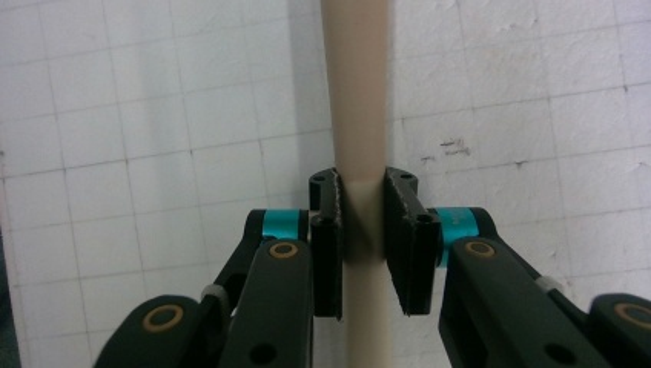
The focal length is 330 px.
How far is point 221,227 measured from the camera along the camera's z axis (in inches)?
4.42

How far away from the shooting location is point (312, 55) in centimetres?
11.0

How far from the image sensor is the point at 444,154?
10.8cm

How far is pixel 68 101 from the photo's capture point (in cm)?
11.5

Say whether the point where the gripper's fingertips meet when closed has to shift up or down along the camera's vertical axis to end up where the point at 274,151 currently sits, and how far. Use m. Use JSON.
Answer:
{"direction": "up", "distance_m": 0.017}

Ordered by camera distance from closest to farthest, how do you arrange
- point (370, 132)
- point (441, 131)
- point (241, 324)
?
1. point (241, 324)
2. point (370, 132)
3. point (441, 131)

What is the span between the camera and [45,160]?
0.380 ft

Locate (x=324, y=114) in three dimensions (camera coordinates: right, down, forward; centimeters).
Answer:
(0.0, -2.3, 11.0)

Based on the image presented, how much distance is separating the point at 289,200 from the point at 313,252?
1.78 inches

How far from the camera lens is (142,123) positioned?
0.373ft

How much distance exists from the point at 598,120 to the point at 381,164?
75 millimetres

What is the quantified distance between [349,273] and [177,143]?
0.237ft

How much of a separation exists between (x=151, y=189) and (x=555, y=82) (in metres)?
0.14

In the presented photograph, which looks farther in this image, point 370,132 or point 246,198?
point 246,198

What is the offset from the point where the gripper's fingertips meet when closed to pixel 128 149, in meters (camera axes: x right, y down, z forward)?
(-0.076, -0.018, 0.002)

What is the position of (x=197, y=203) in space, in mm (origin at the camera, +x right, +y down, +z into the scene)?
(-43, 7, 113)

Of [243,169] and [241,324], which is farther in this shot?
[243,169]

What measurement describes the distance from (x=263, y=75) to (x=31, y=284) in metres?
0.11

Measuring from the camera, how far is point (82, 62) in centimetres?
11.5

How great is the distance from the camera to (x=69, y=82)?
11.5 cm

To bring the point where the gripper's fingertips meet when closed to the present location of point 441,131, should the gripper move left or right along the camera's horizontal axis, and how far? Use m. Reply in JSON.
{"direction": "right", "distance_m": 0.029}

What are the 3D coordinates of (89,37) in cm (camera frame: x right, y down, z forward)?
(-8.1, -5.1, 11.4)

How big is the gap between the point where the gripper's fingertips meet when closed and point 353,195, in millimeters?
27

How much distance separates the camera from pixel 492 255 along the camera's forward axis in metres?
0.06

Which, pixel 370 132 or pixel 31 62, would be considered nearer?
pixel 370 132

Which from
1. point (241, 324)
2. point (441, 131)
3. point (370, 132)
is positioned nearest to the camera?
point (241, 324)
